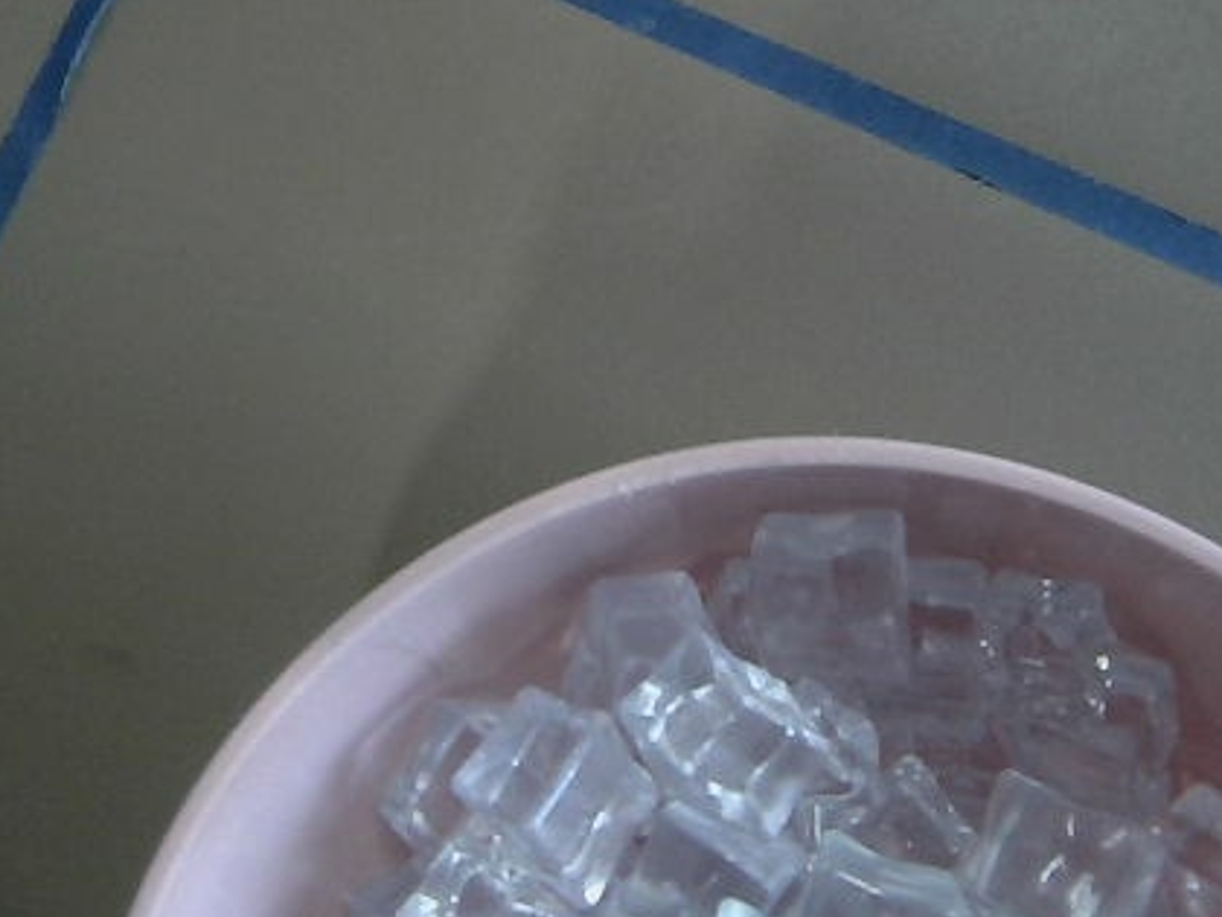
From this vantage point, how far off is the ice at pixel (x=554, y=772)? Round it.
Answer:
0.21 m
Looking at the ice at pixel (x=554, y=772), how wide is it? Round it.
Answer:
0.03 m
